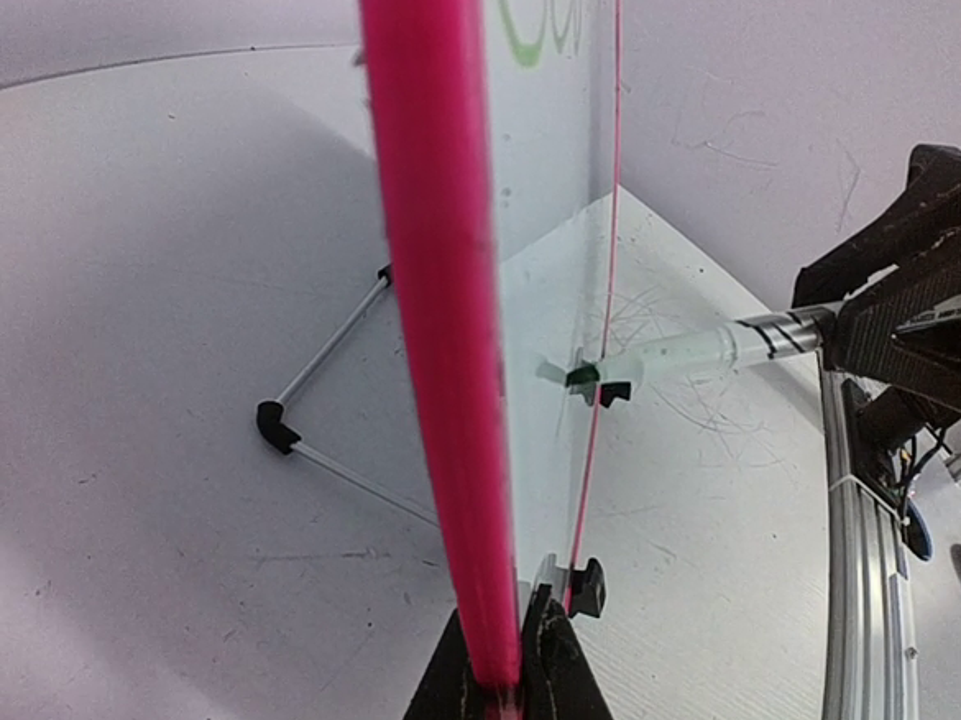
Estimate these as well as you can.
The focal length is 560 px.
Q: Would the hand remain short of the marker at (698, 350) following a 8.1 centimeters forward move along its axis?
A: no
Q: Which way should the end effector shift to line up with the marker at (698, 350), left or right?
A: right
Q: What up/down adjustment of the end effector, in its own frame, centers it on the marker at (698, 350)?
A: up 3.6 centimeters
